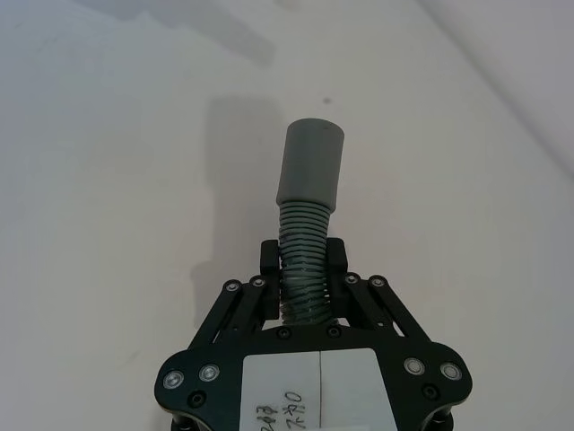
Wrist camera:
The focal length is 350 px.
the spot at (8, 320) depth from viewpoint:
15.6 centimetres
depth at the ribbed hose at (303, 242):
15.6 centimetres
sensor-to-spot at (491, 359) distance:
19.7 centimetres
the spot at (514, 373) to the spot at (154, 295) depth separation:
2.6 centimetres
